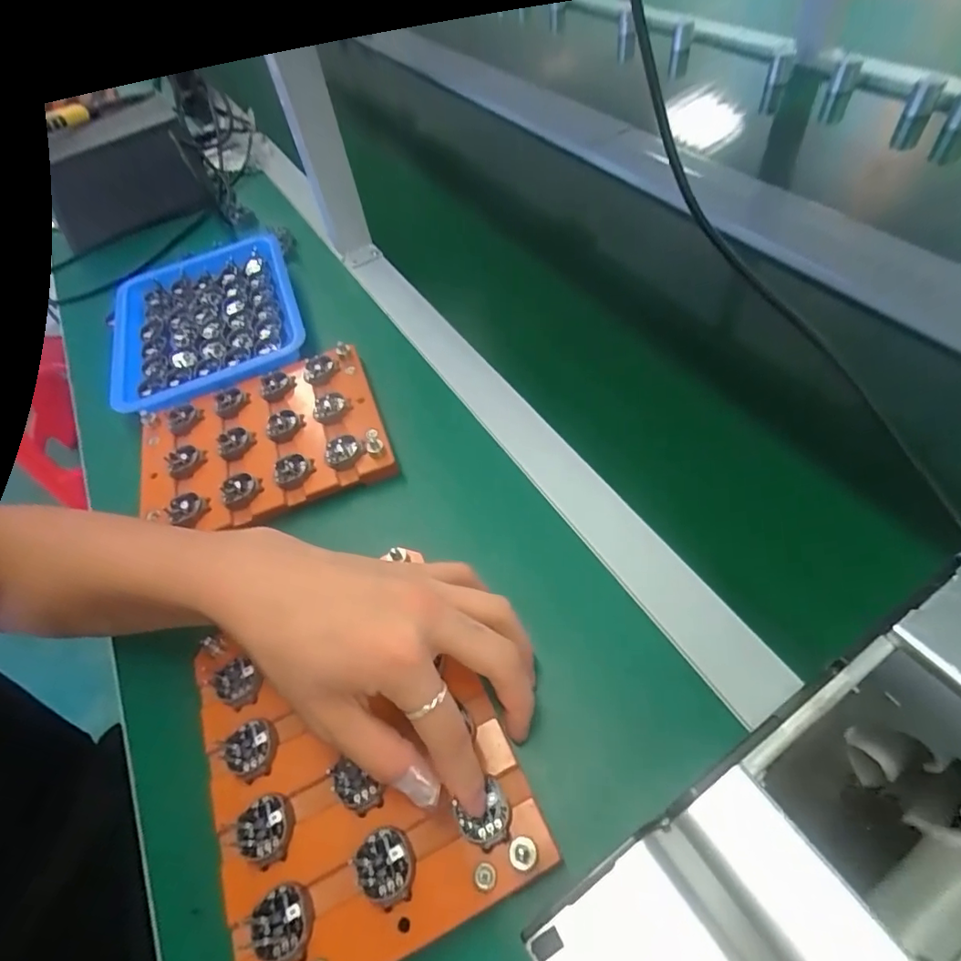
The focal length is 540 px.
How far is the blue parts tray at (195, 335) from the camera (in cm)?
53.1
